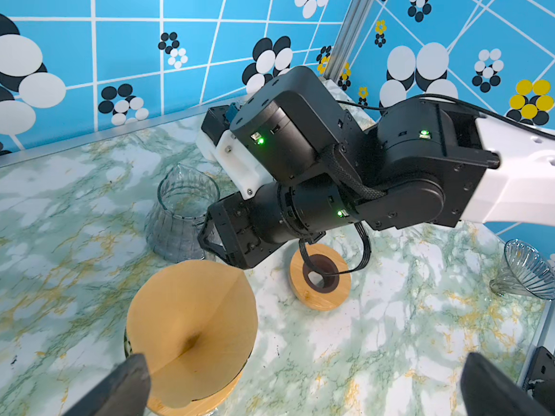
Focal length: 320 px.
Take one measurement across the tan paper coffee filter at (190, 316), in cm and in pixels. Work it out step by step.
Real size ≈ 9.4 cm
Opposite edges: (169, 267), (221, 389)
Size in the image = sqrt((221 - 169)^2 + (389 - 267)^2) = 133 px
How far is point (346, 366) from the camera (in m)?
0.446
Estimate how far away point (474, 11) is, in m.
0.666
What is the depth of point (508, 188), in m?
0.212
